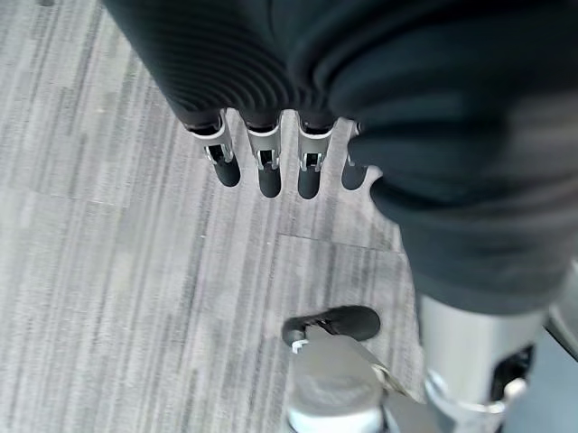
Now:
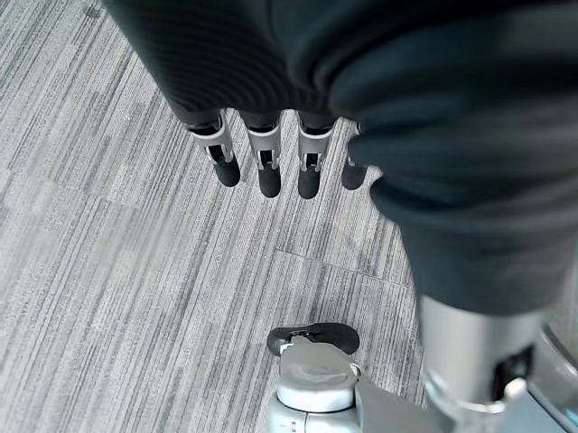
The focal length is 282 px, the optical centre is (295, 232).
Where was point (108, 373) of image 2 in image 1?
[123, 381]
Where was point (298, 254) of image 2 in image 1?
[303, 236]
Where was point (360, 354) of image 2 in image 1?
[382, 338]
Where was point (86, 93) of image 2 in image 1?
[53, 90]
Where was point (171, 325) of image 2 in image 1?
[179, 326]
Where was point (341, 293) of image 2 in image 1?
[355, 273]
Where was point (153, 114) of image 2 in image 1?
[127, 102]
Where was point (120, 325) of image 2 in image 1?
[127, 332]
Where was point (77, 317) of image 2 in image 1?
[83, 329]
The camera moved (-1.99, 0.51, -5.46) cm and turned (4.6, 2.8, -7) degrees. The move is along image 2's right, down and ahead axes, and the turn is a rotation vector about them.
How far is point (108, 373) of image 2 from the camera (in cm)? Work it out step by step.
Match in image 1: (123, 381)
Lens distortion: small
Corrected for the turn = (123, 381) rotated by (-4.6, -2.8, 7) degrees = (75, 392)
Shift in x = 75 - 108 = -33 px
Pixels from centre = 75 - 295 = -220 px
Depth = (focal length * move right - pixels from centre * move ahead) / shift = (282 * (-1.99) - (-220) * (-5.46)) / (-33) = (-561.18 - 1201.2) / (-33) = -1762.38 / (-33) = 53.4 cm
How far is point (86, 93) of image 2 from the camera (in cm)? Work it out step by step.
Match in image 1: (53, 90)
Lens distortion: small
Corrected for the turn = (53, 90) rotated by (-4.6, -2.8, 7) degrees = (57, 83)
Shift in x = 57 - 86 = -29 px
Pixels from centre = 57 - 295 = -238 px
Depth = (focal length * move right - pixels from centre * move ahead) / shift = (282 * (-1.99) - (-238) * (-5.46)) / (-29) = (-561.18 - 1299.48) / (-29) = -1860.66 / (-29) = 64.2 cm
